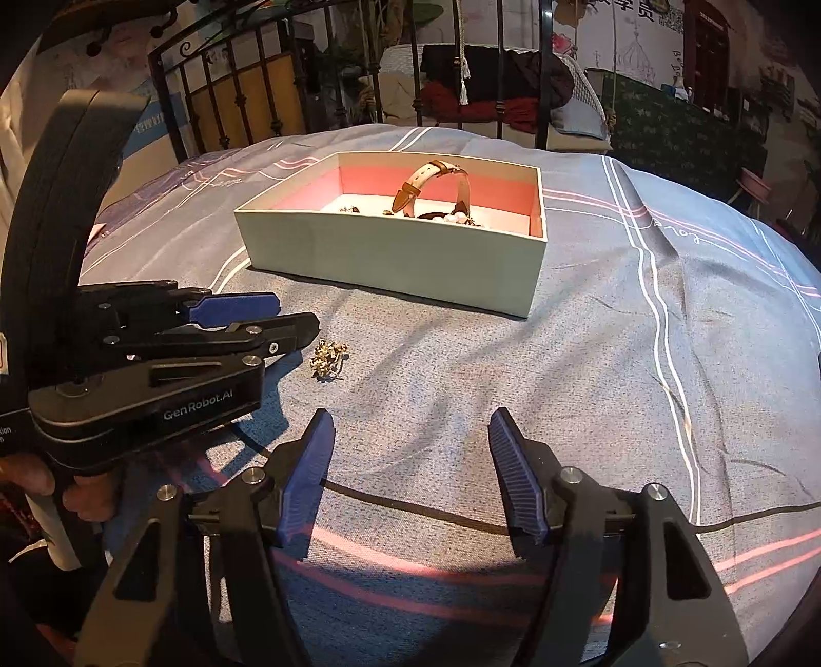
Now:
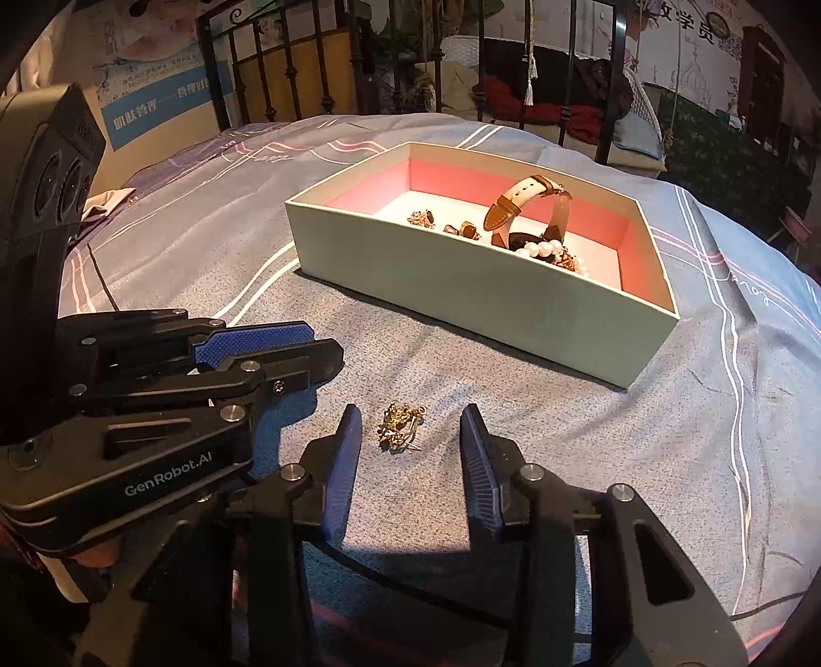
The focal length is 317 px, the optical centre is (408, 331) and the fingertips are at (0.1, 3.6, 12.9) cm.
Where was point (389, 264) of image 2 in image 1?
[314, 245]
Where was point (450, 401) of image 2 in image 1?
[367, 340]
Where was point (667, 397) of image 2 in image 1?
[566, 319]
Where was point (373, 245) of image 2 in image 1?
[306, 233]
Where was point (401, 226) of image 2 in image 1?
[325, 214]
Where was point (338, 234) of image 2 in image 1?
[278, 230]
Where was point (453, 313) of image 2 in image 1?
[368, 278]
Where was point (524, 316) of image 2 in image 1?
[418, 267]
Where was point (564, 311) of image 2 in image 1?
[448, 256]
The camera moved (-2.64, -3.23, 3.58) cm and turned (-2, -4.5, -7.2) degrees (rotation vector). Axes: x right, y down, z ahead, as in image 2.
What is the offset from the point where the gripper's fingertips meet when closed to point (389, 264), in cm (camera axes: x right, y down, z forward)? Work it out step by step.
Match in image 1: (314, 245)
Lens distortion: too large to triangulate
Depth by eye ≈ 14.8 cm
Right of the camera = (x − centre x) × depth / focal length = (389 − 408) × 14.8 / 317 = -0.9 cm
Down from the camera = (y − centre y) × depth / focal length = (264 − 331) × 14.8 / 317 = -3.1 cm
From the fingertips = (right, down, depth) − fingertips = (-0.9, -3.1, 14.8) − (0.1, 3.6, 12.9) = (-1.0, -6.7, 1.9) cm
Would the fingertips close on that exact spot? no
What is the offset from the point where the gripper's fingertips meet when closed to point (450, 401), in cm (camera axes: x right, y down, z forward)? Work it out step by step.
Match in image 1: (367, 340)
Lens distortion: small
Corrected for the turn = (367, 340) rotated by (2, 4.5, 7.2) degrees = (392, 325)
Shift in y = 325 − 401 = -76 px
Pixels from centre = 325 − 331 = -6 px
Depth = (focal length × move down − pixels from centre × move ahead) / shift = (317 × (-3.23) − (-6) × 3.58) / (-76) = (-1023.91 − (-21.48)) / (-76) = -1002.43 / (-76) = 13.2 cm
Right of the camera = (x − centre x) × depth / focal length = (450 − 408) × 13.2 / 317 = 1.7 cm
Down from the camera = (y − centre y) × depth / focal length = (401 − 331) × 13.2 / 317 = 2.9 cm
From the fingertips = (right, down, depth) − fingertips = (1.7, 2.9, 13.2) − (0.1, 3.6, 12.9) = (1.6, -0.7, 0.3) cm
Would the fingertips close on that exact spot? yes
